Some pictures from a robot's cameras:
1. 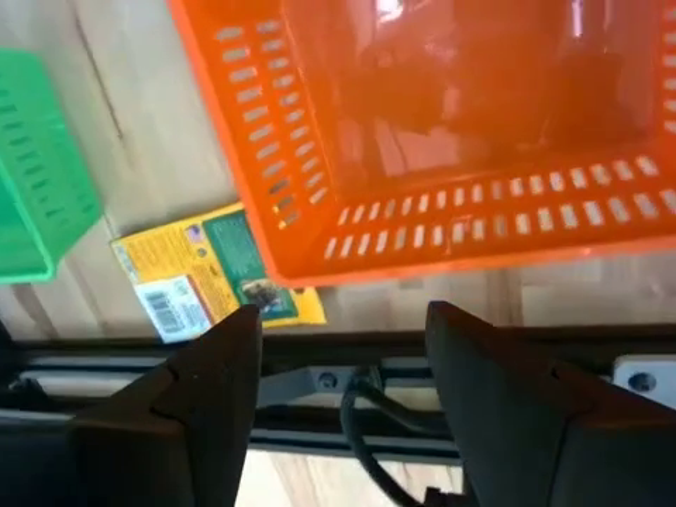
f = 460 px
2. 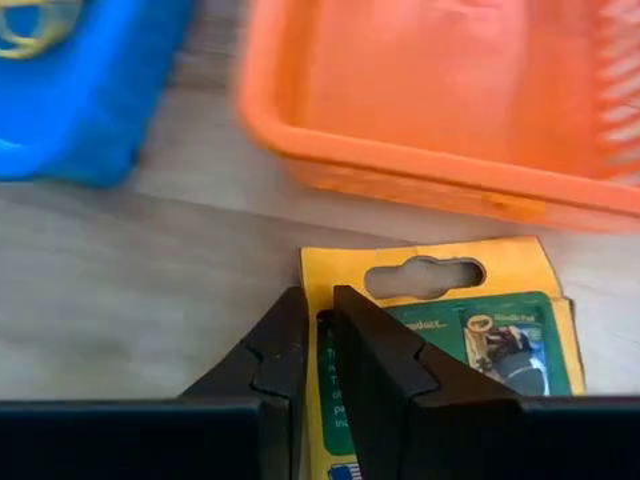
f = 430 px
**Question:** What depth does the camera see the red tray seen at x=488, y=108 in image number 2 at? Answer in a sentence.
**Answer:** Along the camera's viewing axis, the red tray seen at x=488, y=108 in image number 2 is 132 mm out.

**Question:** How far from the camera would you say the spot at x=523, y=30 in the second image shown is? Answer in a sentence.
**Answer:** Looking through the camera, the spot at x=523, y=30 in the second image shown is about 138 mm away.

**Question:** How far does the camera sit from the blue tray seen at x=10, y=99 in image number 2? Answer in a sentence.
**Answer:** In camera coordinates, the blue tray seen at x=10, y=99 in image number 2 has a depth of 109 mm.

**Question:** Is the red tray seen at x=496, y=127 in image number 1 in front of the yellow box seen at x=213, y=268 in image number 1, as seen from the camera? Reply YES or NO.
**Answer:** YES

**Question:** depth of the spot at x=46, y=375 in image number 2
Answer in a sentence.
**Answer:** The spot at x=46, y=375 in image number 2 sits 104 mm from the camera.

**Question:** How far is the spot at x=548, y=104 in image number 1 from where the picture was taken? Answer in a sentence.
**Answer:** The scene depth at the spot at x=548, y=104 in image number 1 is 173 mm.

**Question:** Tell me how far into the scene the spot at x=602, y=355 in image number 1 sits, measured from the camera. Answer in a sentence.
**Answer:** Along the camera's viewing axis, the spot at x=602, y=355 in image number 1 is 191 mm out.

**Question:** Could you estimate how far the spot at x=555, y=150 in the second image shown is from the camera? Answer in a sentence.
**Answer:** The scene depth at the spot at x=555, y=150 in the second image shown is 133 mm.

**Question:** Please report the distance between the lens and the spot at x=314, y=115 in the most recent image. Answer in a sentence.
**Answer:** The spot at x=314, y=115 in the most recent image lies at roughly 124 mm from the camera.

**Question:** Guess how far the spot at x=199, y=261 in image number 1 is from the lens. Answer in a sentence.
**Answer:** Relative to the camera, the spot at x=199, y=261 in image number 1 sits at a depth of 244 mm.

